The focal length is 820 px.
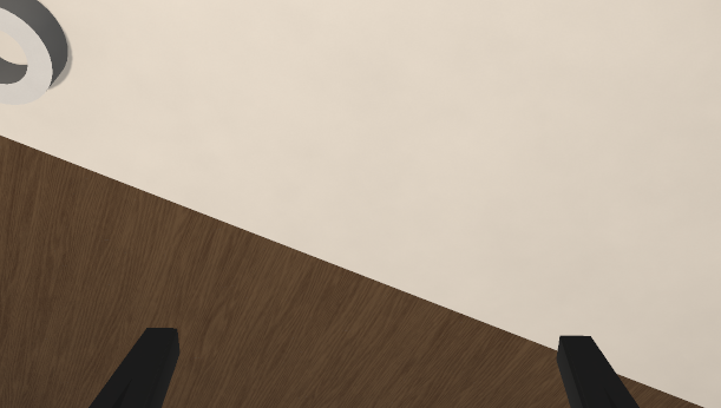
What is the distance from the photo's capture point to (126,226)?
1448mm

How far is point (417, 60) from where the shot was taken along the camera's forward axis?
0.392m

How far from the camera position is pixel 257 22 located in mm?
390

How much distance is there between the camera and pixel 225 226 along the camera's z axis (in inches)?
55.82

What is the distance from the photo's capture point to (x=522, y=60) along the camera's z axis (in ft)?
1.264

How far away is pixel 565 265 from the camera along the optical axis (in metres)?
0.465

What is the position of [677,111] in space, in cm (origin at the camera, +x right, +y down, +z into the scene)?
(15.3, -4.5, 39.2)

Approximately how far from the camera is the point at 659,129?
1.312 ft

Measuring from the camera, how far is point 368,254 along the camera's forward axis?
47.9 cm

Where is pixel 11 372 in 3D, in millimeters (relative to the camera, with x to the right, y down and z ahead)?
(-754, 363, 1775)

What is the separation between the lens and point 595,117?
40.0 centimetres

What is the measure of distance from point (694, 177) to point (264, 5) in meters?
0.231

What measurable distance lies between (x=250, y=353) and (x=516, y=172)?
1.278 m

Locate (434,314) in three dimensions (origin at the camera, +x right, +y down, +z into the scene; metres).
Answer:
(0.135, 0.200, 1.491)
